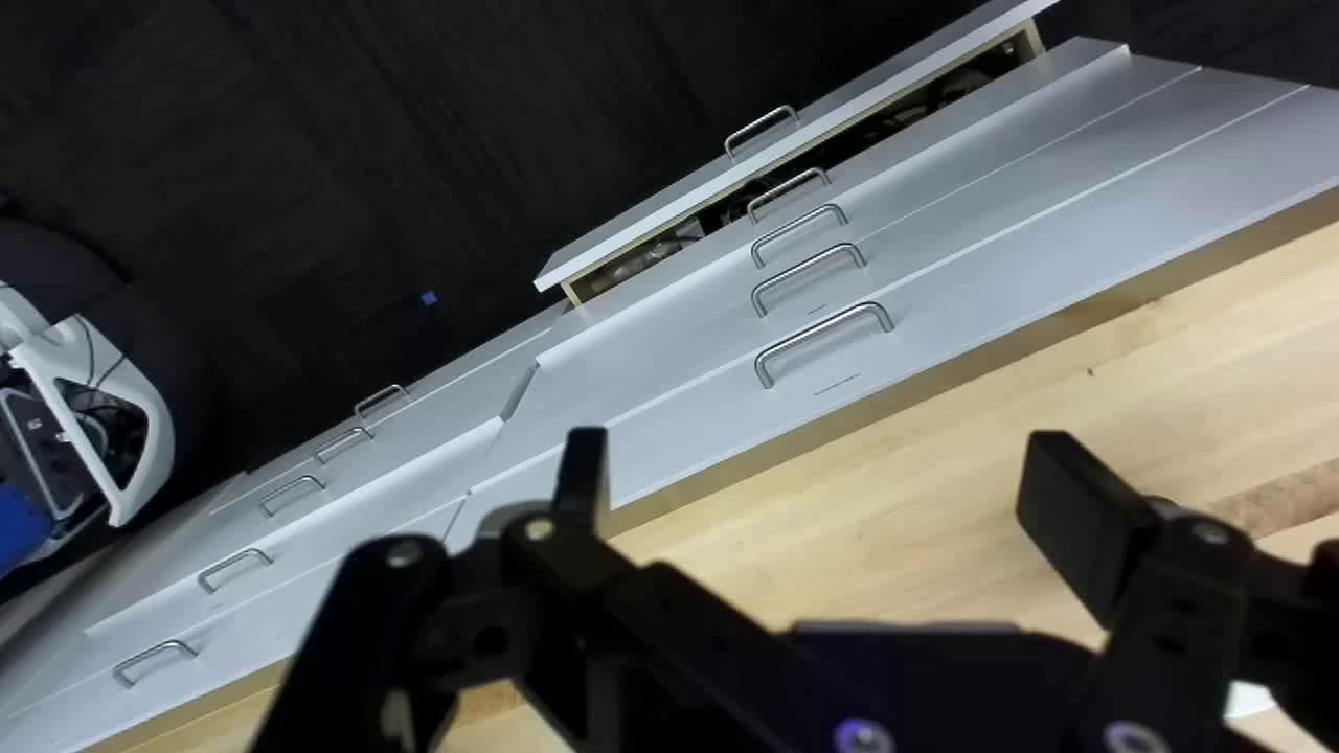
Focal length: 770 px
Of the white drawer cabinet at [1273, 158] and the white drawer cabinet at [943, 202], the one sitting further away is the white drawer cabinet at [943, 202].
